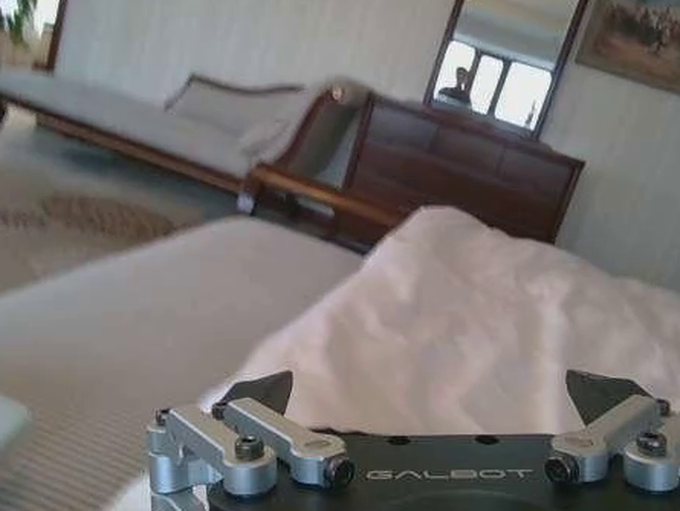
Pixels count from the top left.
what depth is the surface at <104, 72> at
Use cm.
roughly 398 cm

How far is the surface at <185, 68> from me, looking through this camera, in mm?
roughly 3850 mm

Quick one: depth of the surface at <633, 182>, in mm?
roughly 3333 mm

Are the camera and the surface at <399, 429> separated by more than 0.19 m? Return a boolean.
true

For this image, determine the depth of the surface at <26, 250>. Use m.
roughly 2.24 m

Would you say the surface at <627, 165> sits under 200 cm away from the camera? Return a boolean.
false

